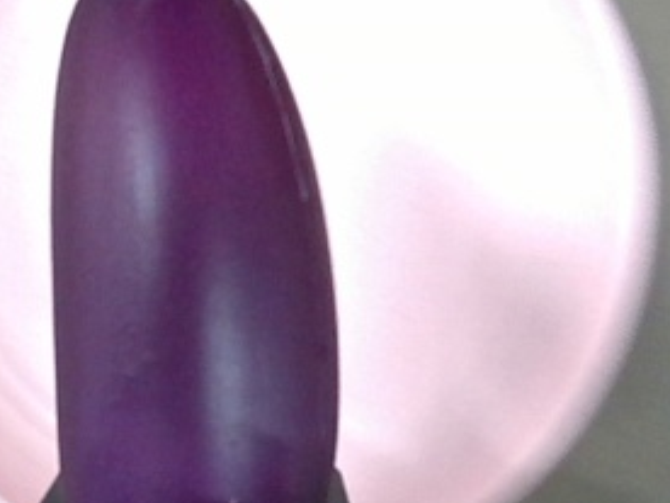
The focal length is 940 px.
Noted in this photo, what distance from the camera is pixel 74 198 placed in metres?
0.120

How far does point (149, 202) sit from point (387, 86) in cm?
13.0

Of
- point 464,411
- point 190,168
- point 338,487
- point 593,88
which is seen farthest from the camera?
point 464,411

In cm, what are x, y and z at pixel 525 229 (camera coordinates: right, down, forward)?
(4.6, -0.6, 23.6)

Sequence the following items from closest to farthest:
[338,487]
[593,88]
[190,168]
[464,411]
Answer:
[190,168]
[338,487]
[593,88]
[464,411]

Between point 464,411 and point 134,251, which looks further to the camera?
point 464,411

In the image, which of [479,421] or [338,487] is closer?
[338,487]

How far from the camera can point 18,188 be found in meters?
0.246

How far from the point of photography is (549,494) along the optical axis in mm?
254

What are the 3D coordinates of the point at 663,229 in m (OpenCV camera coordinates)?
(0.082, -0.006, 0.243)

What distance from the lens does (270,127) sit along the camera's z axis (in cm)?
12.3

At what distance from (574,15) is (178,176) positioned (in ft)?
0.430

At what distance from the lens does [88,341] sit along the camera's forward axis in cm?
12.0

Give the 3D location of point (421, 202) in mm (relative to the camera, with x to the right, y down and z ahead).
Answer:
(21, -12, 239)

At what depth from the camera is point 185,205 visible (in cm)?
11.5

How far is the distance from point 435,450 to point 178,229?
0.461ft

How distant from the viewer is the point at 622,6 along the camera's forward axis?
235 mm

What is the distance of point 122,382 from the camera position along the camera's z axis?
0.118m

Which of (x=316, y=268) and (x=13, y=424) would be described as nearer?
(x=316, y=268)

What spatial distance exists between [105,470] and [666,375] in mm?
171

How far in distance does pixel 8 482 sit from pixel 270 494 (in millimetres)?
146

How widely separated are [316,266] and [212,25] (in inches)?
1.36

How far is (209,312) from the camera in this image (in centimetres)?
11.7
